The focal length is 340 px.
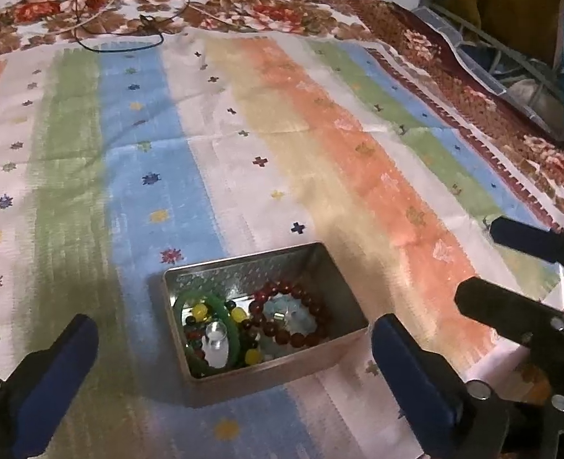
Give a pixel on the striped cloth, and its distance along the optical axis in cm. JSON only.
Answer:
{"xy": [140, 147], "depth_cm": 41.0}

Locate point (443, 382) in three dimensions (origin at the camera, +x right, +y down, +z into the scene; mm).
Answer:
(43, 39, 75)

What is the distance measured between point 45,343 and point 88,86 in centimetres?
44.8

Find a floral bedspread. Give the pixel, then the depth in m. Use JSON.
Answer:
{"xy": [228, 3], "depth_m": 0.798}

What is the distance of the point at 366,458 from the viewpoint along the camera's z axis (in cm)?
22.4

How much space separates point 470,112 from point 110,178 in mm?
917

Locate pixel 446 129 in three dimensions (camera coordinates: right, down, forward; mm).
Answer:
(381, -220, 688)

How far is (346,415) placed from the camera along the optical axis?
252 mm

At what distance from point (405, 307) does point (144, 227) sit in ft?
0.962

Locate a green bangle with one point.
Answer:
[214,302]

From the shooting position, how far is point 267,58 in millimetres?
678

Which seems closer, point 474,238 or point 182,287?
point 182,287

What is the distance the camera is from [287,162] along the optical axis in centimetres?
45.5

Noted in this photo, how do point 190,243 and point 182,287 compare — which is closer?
point 182,287

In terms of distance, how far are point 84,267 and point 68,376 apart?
0.795 feet

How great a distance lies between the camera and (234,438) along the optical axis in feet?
0.729

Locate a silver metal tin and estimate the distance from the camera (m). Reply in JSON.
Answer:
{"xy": [345, 302], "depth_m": 0.274}

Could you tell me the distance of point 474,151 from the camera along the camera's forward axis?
657 millimetres

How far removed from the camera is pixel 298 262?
1.003 feet

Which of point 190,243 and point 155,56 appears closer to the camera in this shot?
point 190,243

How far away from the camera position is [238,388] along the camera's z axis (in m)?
0.226

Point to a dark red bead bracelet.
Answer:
(292, 315)
